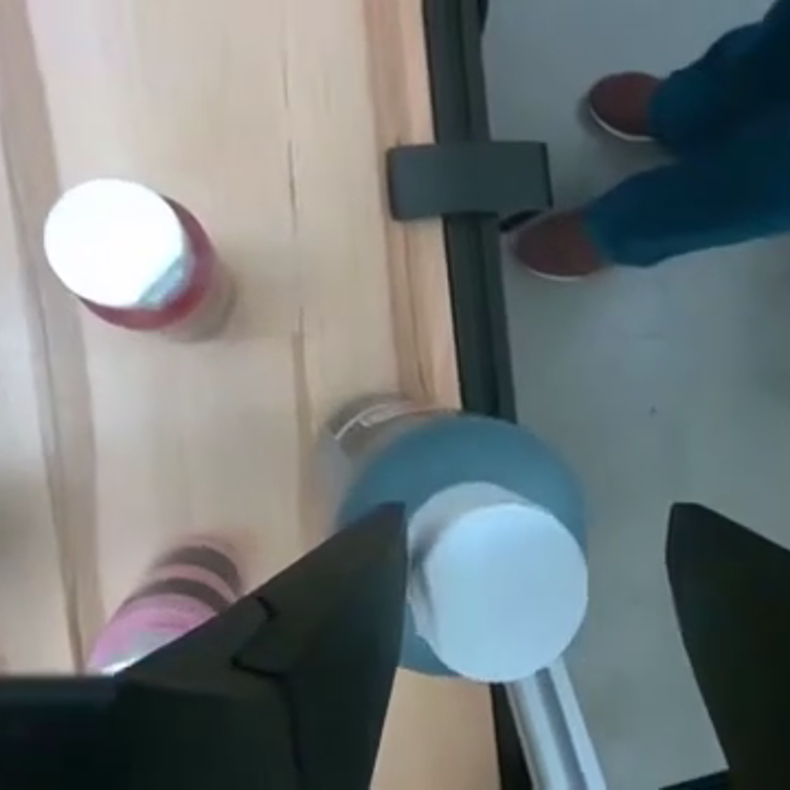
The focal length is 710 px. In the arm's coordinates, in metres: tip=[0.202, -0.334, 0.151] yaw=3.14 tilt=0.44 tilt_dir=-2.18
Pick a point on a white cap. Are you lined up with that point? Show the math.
White cap: at (499, 578)
Where the gripper would land: (553, 525)
Error right in the image: about -0.009 m
Error up in the image: about -0.007 m
Image right, in the arm's axes = (cos(yaw), sin(yaw)) = (cos(3.14), sin(3.14)) = (-1.000, 0.002)
Image up, in the arm's axes = (-sin(yaw), cos(yaw)) = (-0.002, -1.000)
Move = error right * image right + error up * image up = -0.009 * (-1.000, 0.002) + (-0.007) * (-0.002, -1.000) = (0.009, 0.007) m
Goal = tip + move = (0.202, -0.334) + (0.009, 0.007) = (0.211, -0.327) m
Distance to move = sqrt(0.009^2 + 0.007^2) = 0.011 m
Lined up (within 0.02 m)? 0.011 < 0.02, so yes
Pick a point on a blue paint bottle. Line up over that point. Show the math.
Blue paint bottle: at (486, 486)
Where the gripper would land: (553, 525)
Error right in the image: about -0.008 m
Error up in the image: about 0.006 m
Image right, in the arm's axes = (cos(yaw), sin(yaw)) = (cos(3.14), sin(3.14)) = (-1.000, 0.002)
Image up, in the arm's axes = (-sin(yaw), cos(yaw)) = (-0.002, -1.000)
Move = error right * image right + error up * image up = -0.008 * (-1.000, 0.002) + 0.006 * (-0.002, -1.000) = (0.008, -0.006) m
Goal = tip + move = (0.202, -0.334) + (0.008, -0.006) = (0.210, -0.340) m
Distance to move = sqrt(0.008^2 + (-0.006)^2) = 0.010 m
Lined up already (within 0.02 m)? 0.010 < 0.02, so yes
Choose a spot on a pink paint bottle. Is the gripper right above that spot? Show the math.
Pink paint bottle: at (128, 251)
Where the gripper would land: (553, 525)
Error right in the image: about -0.072 m
Error up in the image: about 0.052 m
Image right, in the arm's axes = (cos(yaw), sin(yaw)) = (cos(3.14), sin(3.14)) = (-1.000, 0.002)
Image up, in the arm's axes = (-sin(yaw), cos(yaw)) = (-0.002, -1.000)
Move = error right * image right + error up * image up = -0.072 * (-1.000, 0.002) + 0.052 * (-0.002, -1.000) = (0.072, -0.052) m
Goal = tip + move = (0.202, -0.334) + (0.072, -0.052) = (0.274, -0.386) m
Distance to move = sqrt(0.072^2 + (-0.052)^2) = 0.089 m
Lined up (within 0.02 m)? 0.089 >= 0.02, so no
